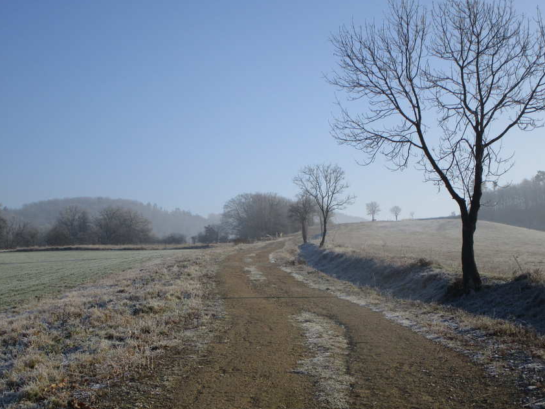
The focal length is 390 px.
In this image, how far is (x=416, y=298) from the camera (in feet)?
49.0

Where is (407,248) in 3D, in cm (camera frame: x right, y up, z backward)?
(1369, -451, -3962)

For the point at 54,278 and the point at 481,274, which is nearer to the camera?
the point at 481,274

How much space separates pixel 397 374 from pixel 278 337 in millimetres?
3226

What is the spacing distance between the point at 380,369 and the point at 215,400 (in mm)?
2935

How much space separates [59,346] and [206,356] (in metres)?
3.70

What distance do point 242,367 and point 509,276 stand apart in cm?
1110

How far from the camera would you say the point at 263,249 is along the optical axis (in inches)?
1875

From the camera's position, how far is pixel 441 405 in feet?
16.9

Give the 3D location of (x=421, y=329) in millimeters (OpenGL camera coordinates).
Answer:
(3656, -3072, -9484)

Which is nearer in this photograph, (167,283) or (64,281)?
(167,283)

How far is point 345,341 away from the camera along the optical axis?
27.8 ft

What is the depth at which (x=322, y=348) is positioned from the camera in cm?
795

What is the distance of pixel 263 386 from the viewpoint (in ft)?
19.3

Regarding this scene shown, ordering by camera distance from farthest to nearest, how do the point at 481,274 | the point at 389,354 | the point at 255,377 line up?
1. the point at 481,274
2. the point at 389,354
3. the point at 255,377

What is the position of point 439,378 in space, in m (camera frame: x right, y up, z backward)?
(2.67, -2.79, -6.14)

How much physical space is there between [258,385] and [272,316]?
18.0 feet

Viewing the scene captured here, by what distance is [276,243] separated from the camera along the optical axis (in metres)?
63.8

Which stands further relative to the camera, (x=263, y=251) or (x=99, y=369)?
(x=263, y=251)

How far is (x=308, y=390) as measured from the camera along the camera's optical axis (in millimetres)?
5667

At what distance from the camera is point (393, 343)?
831cm

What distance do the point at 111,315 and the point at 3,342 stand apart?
2670 millimetres

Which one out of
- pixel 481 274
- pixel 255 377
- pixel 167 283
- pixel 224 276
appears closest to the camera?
pixel 255 377
